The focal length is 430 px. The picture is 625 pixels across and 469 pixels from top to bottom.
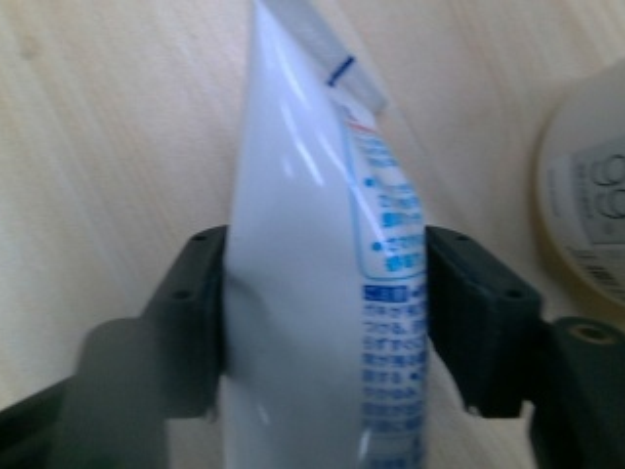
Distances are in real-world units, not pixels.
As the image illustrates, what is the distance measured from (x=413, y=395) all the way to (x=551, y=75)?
0.348 feet

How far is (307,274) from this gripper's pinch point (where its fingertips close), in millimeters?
50

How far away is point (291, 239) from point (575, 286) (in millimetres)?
97

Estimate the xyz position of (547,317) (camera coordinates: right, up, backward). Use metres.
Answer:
(0.065, -0.023, -0.121)

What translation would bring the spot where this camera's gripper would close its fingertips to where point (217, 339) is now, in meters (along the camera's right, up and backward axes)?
(-0.019, -0.012, 0.040)

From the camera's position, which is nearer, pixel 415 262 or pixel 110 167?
pixel 415 262

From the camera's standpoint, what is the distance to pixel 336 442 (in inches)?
2.43

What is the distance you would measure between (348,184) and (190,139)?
0.07 meters

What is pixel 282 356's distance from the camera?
0.214ft

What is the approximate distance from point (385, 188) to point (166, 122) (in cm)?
7.4

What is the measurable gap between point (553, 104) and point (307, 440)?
4.54 inches

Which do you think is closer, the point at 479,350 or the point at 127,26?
the point at 479,350

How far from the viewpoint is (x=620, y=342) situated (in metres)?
0.07

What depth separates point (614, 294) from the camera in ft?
0.36

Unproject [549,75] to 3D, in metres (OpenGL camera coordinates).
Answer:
(0.068, 0.046, -0.126)

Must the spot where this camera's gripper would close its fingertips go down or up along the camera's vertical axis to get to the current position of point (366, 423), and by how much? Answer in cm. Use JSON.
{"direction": "down", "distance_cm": 2.0}

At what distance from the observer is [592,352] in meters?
0.06

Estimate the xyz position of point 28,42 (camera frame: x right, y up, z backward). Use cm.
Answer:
(-7.7, 5.2, -10.9)

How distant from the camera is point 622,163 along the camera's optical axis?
0.09 m

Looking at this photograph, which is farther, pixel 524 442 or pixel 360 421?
pixel 524 442

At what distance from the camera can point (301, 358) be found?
63 millimetres

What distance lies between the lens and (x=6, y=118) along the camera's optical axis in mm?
107

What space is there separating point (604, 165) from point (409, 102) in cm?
4.9

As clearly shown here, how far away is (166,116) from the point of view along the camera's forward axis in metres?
0.11

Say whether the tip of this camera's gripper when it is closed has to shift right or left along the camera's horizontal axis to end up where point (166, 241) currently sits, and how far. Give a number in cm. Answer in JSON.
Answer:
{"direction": "left", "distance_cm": 4.1}
